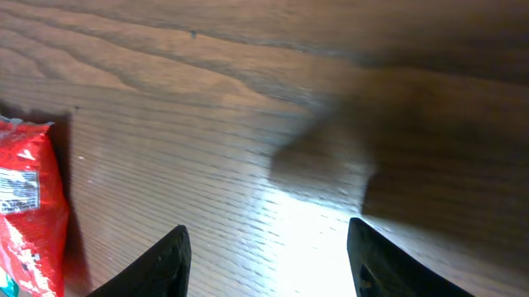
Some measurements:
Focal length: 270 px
Operator: How far forward until the jaws are level with the red snack bag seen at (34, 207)?
Robot: I'd say 7.9cm.
Operator: How far does the red snack bag sit to either side of the jaws?
Robot: It's 16.0cm to the left.
